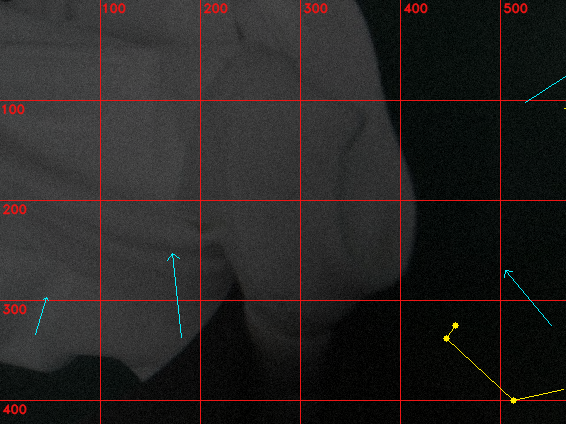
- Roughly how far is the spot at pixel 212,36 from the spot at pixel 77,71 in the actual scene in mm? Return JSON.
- {"result_mm": 40}
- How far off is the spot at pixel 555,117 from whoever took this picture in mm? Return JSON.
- {"result_mm": 87}
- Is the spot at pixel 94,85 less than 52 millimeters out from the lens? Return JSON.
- {"result": false}
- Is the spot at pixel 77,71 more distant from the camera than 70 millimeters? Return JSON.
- {"result": true}
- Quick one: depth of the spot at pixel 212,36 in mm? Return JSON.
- {"result_mm": 125}
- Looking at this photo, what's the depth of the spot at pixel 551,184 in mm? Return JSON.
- {"result_mm": 89}
